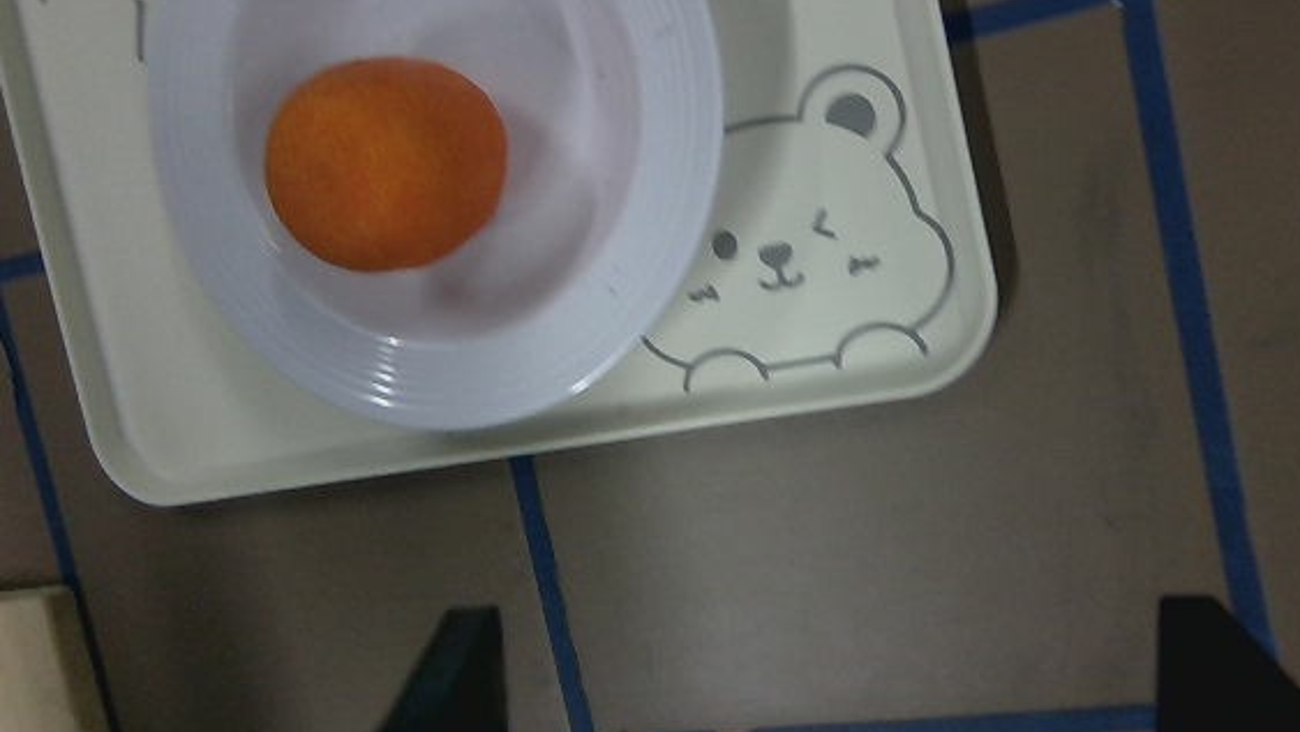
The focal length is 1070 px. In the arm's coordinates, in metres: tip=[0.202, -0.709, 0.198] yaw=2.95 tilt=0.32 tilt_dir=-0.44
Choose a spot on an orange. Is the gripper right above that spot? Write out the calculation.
Orange: pixel (386, 148)
Going straight down, the gripper lands at: (974, 390)
Gap right in the image ≈ -0.165 m
Gap up in the image ≈ 0.082 m
Image right, in the arm's axes = (cos(yaw), sin(yaw)) = (cos(2.95), sin(2.95)) = (-0.982, 0.190)
Image up, in the arm's axes = (-sin(yaw), cos(yaw)) = (-0.190, -0.982)
Move = gap right · image right + gap up · image up = -0.165 · (-0.982, 0.190) + 0.082 · (-0.190, -0.982) = (0.146, -0.112) m
Goal = tip + move = (0.202, -0.709) + (0.146, -0.112) = (0.348, -0.821) m
Distance to move = √(0.146² + (-0.112)²) = 0.184 m
Lined up (within 0.02 m)? 0.184 ≥ 0.02, so no
